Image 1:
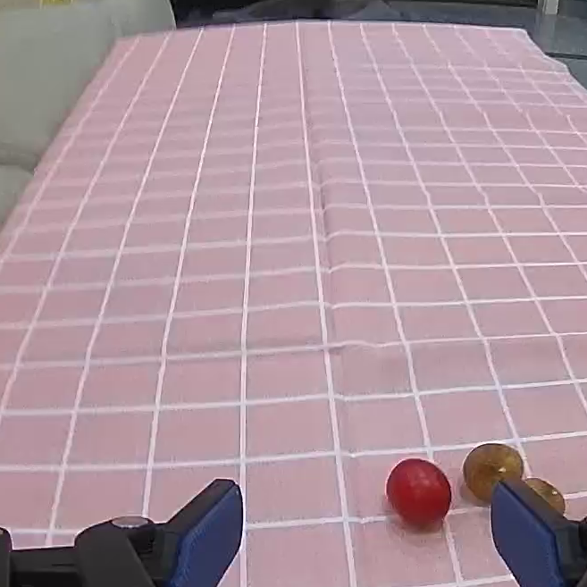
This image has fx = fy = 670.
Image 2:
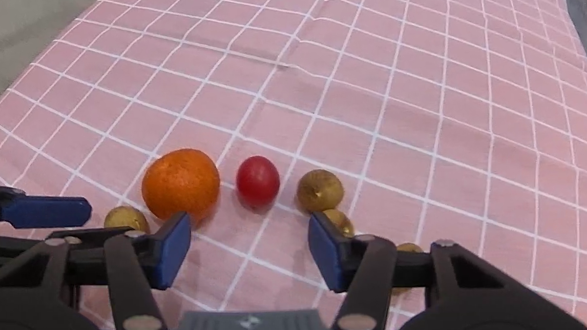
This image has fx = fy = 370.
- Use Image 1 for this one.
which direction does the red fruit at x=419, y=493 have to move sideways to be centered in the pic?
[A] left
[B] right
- [A]
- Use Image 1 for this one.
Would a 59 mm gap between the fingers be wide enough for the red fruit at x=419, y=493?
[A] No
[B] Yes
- [B]
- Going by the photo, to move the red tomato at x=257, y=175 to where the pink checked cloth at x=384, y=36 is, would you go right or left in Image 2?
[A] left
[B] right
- [B]
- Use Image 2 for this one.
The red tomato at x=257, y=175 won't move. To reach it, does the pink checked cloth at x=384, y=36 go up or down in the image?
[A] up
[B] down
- [B]
